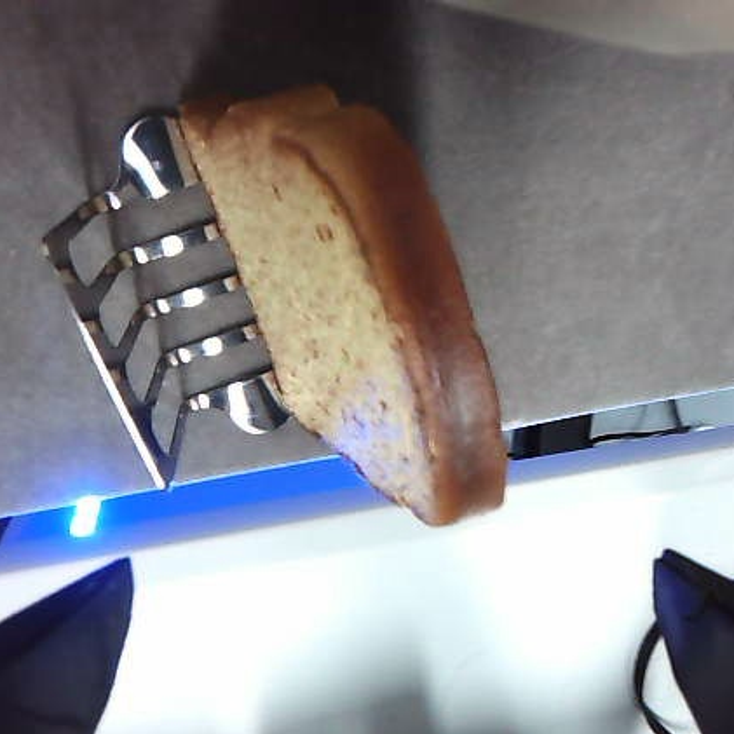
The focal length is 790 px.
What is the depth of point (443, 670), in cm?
37.7
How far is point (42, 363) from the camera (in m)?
0.27
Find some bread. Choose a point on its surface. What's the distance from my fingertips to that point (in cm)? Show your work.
Where the fingertips would meet: pixel (395, 579), depth ≈ 13.3 cm
Bread: pixel (326, 210), depth ≈ 16.2 cm
Forward = object depth − fingertip depth = 16.2 − 13.3 = 2.9 cm
Right of the fingertips ≈ -1.4 cm
Down from the fingertips ≈ -7.0 cm
Total distance = √(forward² + right² + down²) = √(2.9² + (-1.4)² + (-7.0)²) = 7.7 cm
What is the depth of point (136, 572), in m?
0.31
